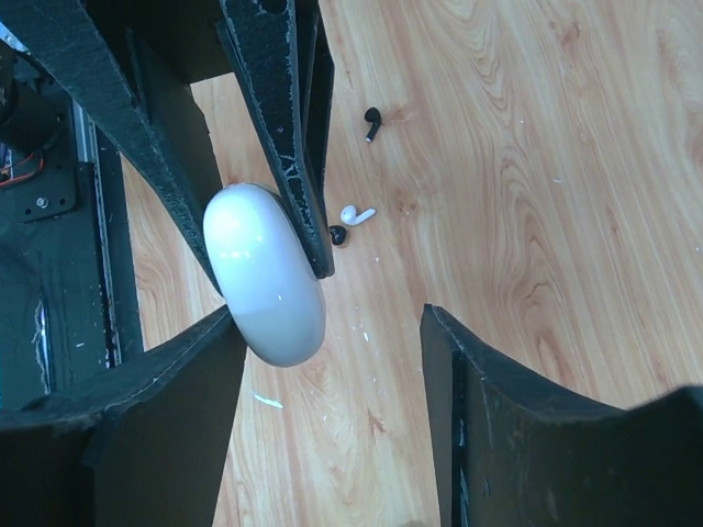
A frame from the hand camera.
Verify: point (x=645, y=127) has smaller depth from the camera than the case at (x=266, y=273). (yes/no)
no
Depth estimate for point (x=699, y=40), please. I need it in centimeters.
~42.4 centimeters
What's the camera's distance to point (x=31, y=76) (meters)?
~0.505 meters
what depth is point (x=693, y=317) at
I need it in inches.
~15.2 inches
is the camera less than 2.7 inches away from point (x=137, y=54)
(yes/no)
no
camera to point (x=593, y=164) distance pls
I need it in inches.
~16.5 inches
